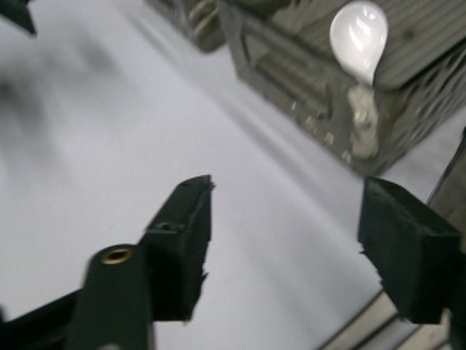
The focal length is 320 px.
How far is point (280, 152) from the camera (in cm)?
22.3
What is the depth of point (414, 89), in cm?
14.2
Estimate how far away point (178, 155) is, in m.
0.24
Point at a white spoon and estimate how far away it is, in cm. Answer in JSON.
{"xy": [358, 28], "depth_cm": 24.6}
